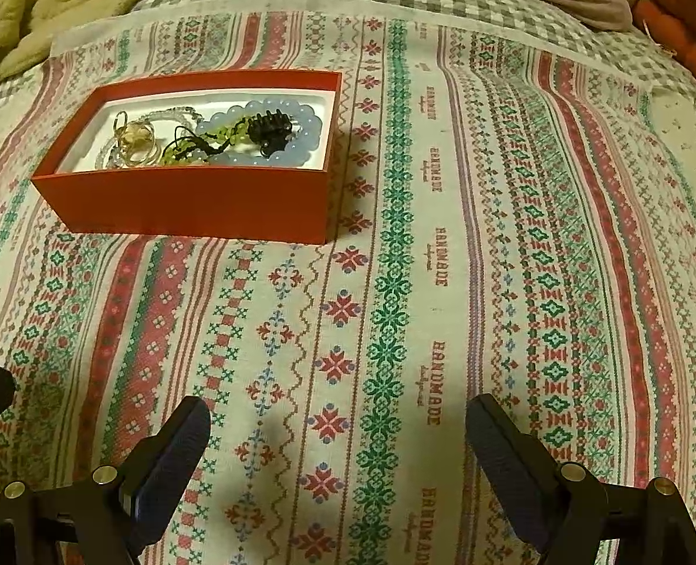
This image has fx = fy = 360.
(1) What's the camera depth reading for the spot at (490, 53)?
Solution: The spot at (490, 53) sits about 29.8 cm away.
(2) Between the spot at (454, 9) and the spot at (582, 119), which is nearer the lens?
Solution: The spot at (582, 119), it seems.
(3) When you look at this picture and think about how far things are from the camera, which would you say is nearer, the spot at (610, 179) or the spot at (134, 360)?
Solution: The spot at (134, 360), by the look of it.
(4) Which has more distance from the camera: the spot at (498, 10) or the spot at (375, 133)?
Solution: The spot at (498, 10) is further away.
